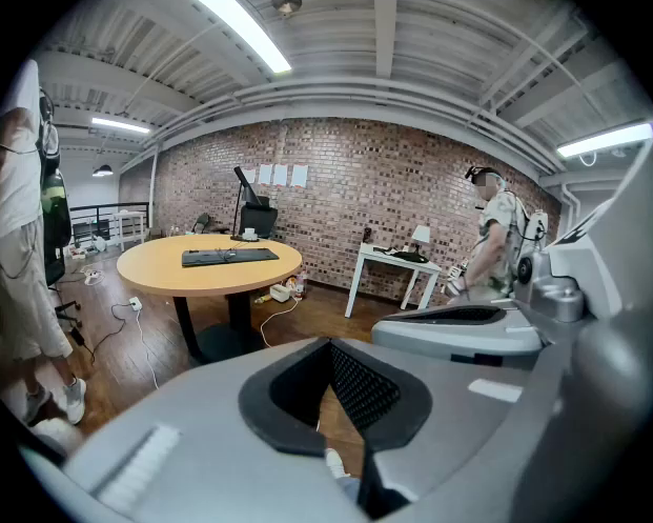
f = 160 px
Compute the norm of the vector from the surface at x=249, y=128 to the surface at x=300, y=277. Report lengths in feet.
About 8.3ft

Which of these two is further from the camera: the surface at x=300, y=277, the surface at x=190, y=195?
The surface at x=190, y=195

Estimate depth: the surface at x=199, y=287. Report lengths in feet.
About 1.3ft

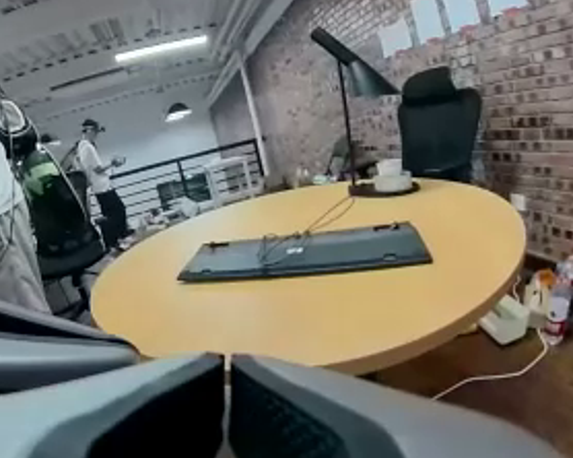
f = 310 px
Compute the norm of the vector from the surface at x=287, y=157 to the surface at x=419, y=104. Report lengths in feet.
About 10.5ft

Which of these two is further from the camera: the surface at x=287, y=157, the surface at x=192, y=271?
The surface at x=287, y=157

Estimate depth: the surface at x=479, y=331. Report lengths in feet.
About 4.4ft

